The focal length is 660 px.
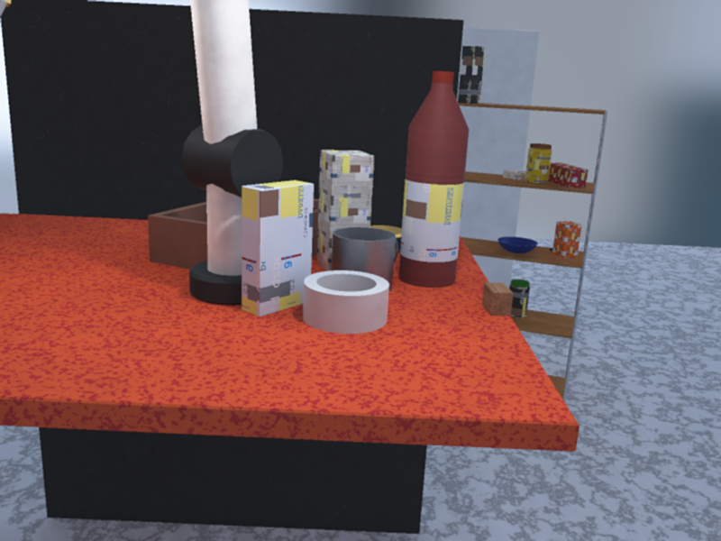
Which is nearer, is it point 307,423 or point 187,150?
point 307,423

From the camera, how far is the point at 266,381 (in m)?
0.659

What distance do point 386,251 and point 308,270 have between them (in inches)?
4.69

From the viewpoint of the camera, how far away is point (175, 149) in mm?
1598

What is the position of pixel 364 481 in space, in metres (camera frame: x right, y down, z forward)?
(0.011, 0.587, 1.847)

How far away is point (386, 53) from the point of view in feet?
5.039

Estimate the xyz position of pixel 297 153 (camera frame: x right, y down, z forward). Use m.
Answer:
(-0.151, -0.282, 1.600)

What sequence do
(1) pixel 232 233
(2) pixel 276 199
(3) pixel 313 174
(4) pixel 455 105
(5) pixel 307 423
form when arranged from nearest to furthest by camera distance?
(5) pixel 307 423, (2) pixel 276 199, (1) pixel 232 233, (4) pixel 455 105, (3) pixel 313 174

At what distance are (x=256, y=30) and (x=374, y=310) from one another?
0.974 metres

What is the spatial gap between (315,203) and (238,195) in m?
0.396

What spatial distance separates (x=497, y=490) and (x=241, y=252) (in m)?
1.557

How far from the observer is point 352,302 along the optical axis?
0.785 metres

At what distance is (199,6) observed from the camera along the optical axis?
30.77 inches

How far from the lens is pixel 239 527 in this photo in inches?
74.05

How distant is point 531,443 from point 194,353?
1.181ft

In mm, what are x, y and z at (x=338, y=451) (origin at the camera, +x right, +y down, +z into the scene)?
(-61, 497, 1821)

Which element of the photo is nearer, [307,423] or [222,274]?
[307,423]

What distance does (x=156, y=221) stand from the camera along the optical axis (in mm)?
1028

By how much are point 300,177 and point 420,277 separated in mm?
709

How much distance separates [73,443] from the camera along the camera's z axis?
1817 millimetres

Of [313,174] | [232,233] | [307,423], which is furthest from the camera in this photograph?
[313,174]

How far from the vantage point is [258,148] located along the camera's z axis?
84.0cm

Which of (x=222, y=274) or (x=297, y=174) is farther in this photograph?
(x=297, y=174)
